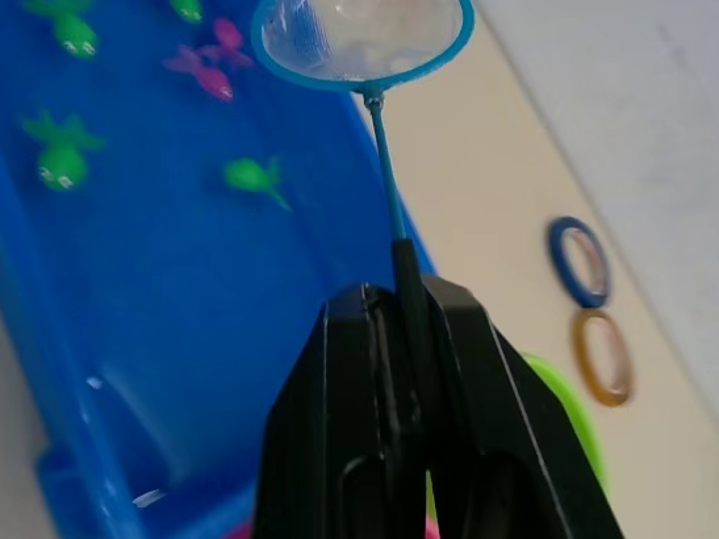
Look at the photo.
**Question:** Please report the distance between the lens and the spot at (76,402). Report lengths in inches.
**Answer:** approx. 6 inches

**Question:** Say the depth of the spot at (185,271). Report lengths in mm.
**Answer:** approx. 251 millimeters

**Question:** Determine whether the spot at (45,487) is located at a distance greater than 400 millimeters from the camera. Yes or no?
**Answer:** no

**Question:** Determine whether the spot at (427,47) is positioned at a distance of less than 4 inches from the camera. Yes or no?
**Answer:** no

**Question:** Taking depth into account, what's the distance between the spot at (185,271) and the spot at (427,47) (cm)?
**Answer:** approx. 15 centimeters

